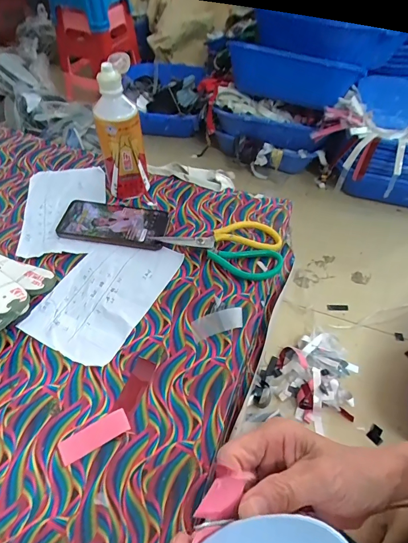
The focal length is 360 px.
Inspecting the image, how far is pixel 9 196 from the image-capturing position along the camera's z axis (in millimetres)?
604

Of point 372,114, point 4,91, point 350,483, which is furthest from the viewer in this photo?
point 4,91

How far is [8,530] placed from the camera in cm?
31.8

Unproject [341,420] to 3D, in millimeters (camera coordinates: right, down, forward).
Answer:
(402, 439, 1046)

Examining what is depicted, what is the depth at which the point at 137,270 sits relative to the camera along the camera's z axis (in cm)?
51.1

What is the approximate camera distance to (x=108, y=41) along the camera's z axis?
2.150 metres

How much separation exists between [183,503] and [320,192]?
1591mm

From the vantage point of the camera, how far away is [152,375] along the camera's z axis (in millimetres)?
406

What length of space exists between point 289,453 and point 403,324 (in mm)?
1262

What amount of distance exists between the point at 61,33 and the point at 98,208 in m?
2.222

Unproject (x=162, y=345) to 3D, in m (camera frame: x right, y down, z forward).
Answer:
(-0.051, 0.090, 0.436)

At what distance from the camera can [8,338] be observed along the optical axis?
43.7 centimetres

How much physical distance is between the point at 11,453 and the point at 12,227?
1.103ft

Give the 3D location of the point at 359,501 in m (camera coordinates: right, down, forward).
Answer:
(0.100, 0.148, 0.228)

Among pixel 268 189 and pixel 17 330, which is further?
pixel 268 189

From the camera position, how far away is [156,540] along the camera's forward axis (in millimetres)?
314

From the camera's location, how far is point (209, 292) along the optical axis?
487mm

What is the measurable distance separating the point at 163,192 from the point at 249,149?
118.9cm

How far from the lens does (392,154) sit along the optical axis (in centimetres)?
151.3

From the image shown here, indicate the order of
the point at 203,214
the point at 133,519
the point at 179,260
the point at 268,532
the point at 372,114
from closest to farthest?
the point at 268,532 < the point at 133,519 < the point at 179,260 < the point at 203,214 < the point at 372,114

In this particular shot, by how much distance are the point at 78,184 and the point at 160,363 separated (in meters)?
0.369

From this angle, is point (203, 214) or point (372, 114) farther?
point (372, 114)

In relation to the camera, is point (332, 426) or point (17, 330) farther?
point (332, 426)
